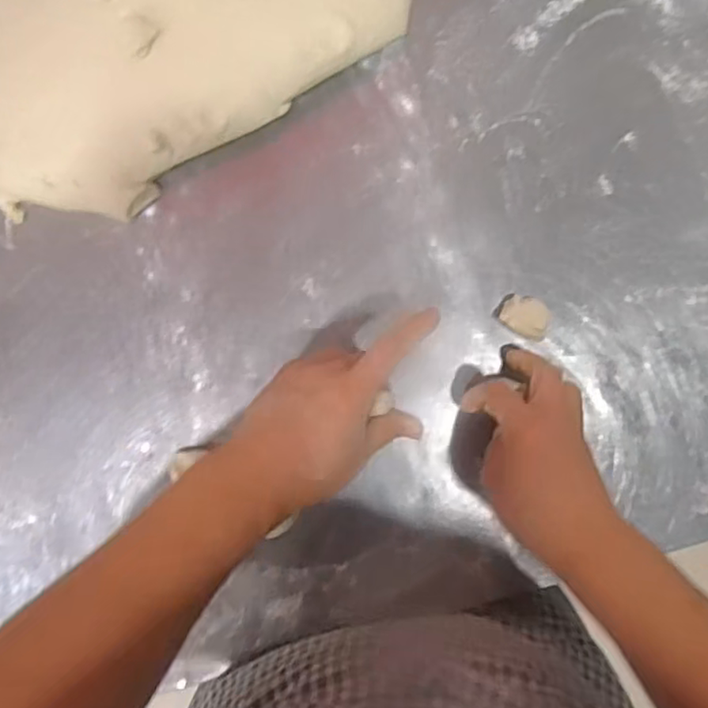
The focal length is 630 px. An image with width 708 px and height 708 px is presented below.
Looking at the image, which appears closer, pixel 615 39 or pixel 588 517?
pixel 588 517

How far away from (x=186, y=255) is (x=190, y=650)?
0.960 feet

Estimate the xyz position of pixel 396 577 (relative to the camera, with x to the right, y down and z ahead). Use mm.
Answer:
(32, 167, 493)

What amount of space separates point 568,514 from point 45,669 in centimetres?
28.5

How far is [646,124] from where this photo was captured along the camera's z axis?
19.02 inches

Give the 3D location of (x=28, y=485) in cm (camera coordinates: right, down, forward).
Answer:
(-24.7, 9.8, 49.0)

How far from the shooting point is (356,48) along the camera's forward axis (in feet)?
1.497

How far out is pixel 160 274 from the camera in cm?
48.9

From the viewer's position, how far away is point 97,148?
1.483 ft

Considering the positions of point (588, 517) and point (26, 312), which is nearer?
point (588, 517)

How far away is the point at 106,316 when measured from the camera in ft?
1.615

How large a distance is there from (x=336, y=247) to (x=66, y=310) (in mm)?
217

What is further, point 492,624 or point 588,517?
point 492,624

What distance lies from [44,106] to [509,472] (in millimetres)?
417

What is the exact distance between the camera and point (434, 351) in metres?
0.487

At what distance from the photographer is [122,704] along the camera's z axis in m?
0.327

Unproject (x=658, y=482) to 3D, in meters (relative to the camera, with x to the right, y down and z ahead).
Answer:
(0.234, 0.098, 0.492)

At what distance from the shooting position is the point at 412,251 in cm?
48.8

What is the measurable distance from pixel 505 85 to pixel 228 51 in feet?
0.715

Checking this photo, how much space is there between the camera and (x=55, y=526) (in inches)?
19.17

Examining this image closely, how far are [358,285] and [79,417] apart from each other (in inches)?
9.35
